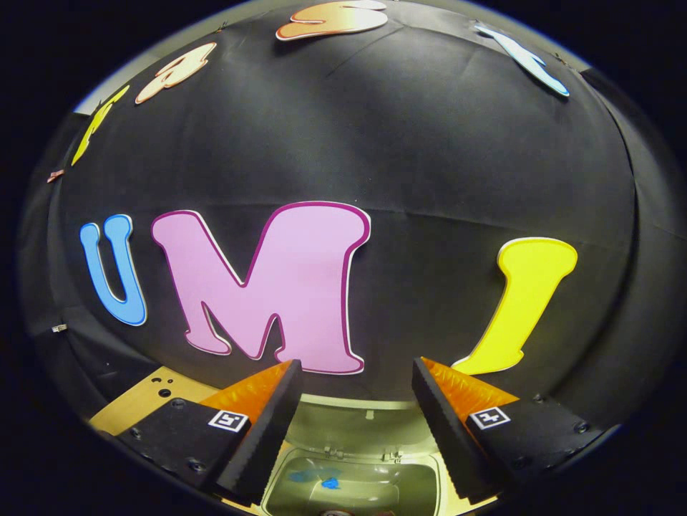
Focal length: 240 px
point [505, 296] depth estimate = 25.6 cm.
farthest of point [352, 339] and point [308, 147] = Point [352, 339].
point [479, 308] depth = 27.0 cm.
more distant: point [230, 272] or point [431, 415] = Point [230, 272].
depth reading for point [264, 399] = 8.7 cm.
